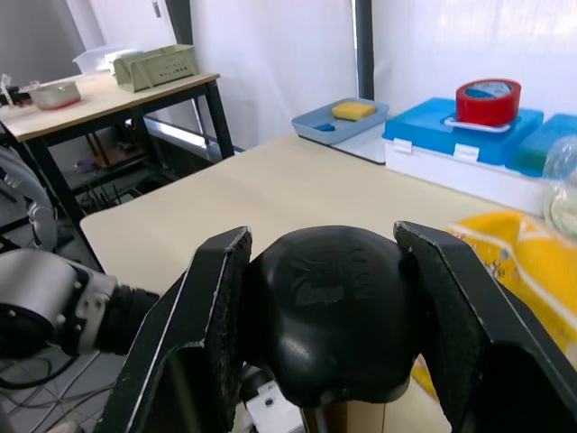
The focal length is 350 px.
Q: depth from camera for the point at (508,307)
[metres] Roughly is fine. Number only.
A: 0.06
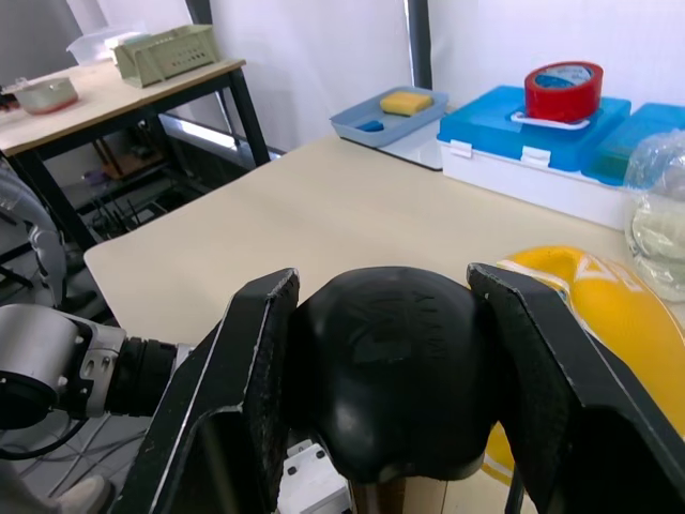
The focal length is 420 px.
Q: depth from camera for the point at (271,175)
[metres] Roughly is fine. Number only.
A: 0.82
